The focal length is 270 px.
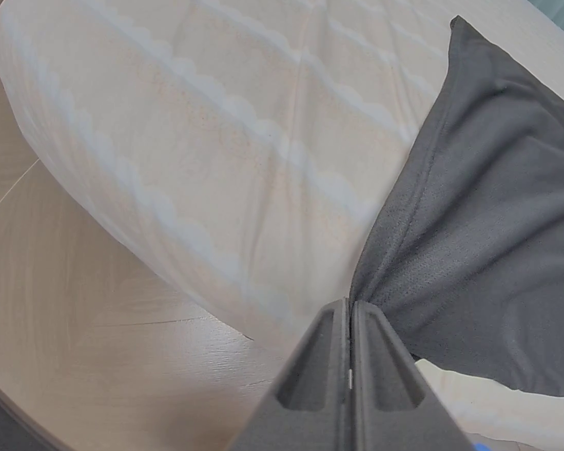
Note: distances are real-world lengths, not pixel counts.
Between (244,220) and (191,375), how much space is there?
18.35 inches

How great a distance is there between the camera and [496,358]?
12.9cm

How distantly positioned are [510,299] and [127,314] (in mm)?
589

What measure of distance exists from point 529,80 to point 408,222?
30.3 centimetres

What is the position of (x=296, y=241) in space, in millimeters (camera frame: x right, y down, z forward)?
(8, 9, 145)

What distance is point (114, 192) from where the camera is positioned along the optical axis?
0.160 m

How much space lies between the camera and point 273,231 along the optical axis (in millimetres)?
146

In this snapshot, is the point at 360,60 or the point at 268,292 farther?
the point at 360,60

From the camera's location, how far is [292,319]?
0.462 feet

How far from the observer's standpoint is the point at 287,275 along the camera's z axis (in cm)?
14.2

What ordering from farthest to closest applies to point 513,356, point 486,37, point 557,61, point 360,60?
point 557,61 → point 486,37 → point 360,60 → point 513,356

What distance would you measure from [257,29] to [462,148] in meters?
0.196

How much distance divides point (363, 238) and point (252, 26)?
19.5 centimetres

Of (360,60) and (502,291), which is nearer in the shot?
(502,291)

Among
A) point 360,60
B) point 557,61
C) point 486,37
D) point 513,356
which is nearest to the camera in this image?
point 513,356

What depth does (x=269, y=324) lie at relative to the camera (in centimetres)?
14.4

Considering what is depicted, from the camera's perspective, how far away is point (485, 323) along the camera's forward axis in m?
0.134

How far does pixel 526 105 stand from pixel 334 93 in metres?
0.230

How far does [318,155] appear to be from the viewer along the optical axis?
0.526 ft

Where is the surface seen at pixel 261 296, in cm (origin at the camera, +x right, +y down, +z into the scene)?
(-1.1, 3.7, 14.2)

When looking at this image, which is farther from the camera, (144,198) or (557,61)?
(557,61)

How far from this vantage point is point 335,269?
0.469ft

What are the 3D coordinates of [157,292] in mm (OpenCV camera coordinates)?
(-243, 133, 517)
